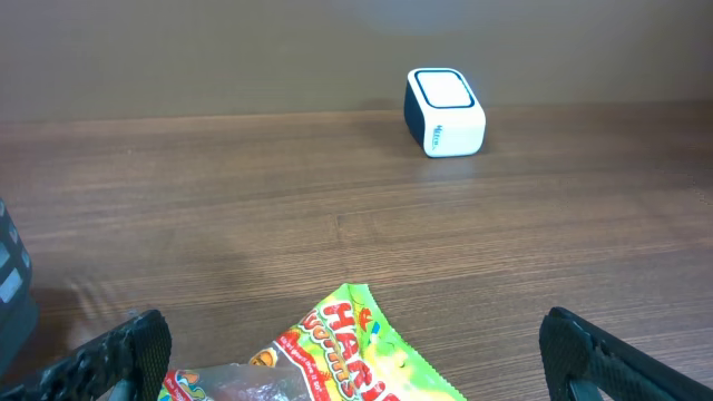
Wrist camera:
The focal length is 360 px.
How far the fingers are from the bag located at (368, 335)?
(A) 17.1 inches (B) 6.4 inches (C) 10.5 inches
(B)
